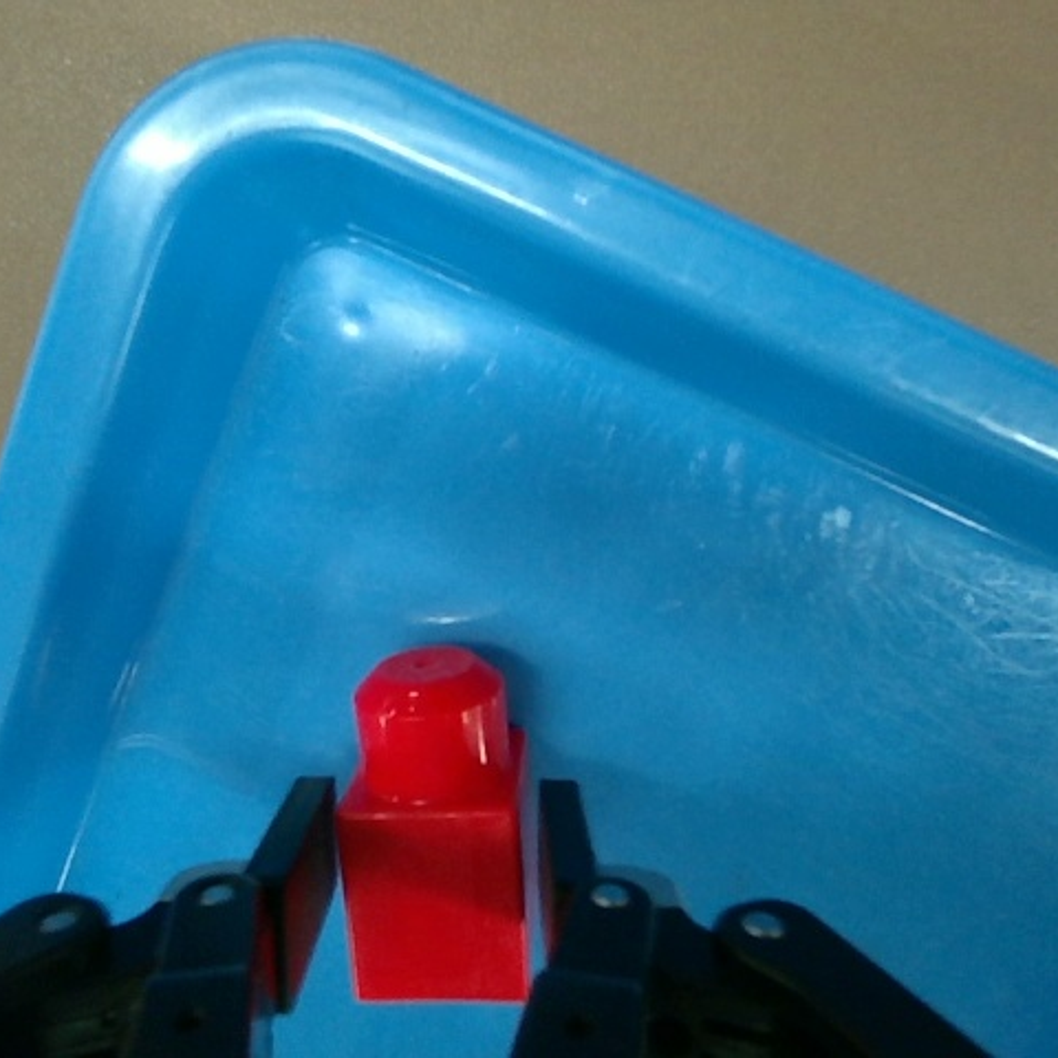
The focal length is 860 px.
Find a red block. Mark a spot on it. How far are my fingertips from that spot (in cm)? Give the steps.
Where the fingertips would meet: at (433, 861), depth ≈ 16.4 cm
Red block: at (430, 829), depth ≈ 14.0 cm
Forward = object depth - fingertip depth = 14.0 - 16.4 = -2.4 cm
Right of the fingertips ≈ 0.1 cm
Down from the fingertips ≈ -1.4 cm
Distance = sqrt(forward^2 + right^2 + down^2) = sqrt((-2.4)^2 + 0.1^2 + (-1.4)^2) = 2.8 cm
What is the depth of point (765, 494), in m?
0.152
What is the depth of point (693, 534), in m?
0.155
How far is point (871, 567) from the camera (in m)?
0.154
